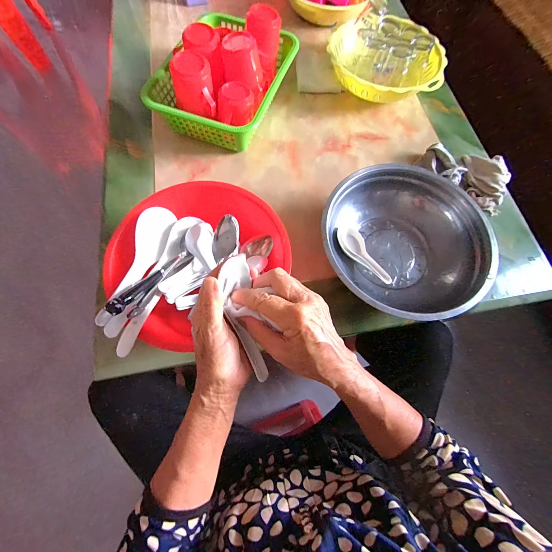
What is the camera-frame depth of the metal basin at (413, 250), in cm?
43.1
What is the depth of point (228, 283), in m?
0.26
